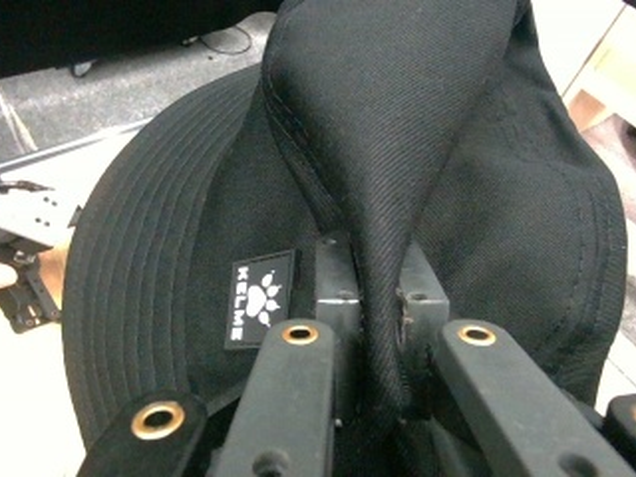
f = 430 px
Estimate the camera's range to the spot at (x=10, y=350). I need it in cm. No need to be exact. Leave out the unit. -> 41
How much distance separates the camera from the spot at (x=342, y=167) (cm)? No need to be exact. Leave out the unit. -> 9
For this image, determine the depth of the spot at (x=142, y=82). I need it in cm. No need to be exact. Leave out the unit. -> 159
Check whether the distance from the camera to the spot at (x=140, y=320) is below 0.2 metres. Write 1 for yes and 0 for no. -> 1
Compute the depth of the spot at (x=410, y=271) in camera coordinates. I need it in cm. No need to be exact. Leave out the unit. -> 9
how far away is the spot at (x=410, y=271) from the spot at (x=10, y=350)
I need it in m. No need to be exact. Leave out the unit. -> 0.46
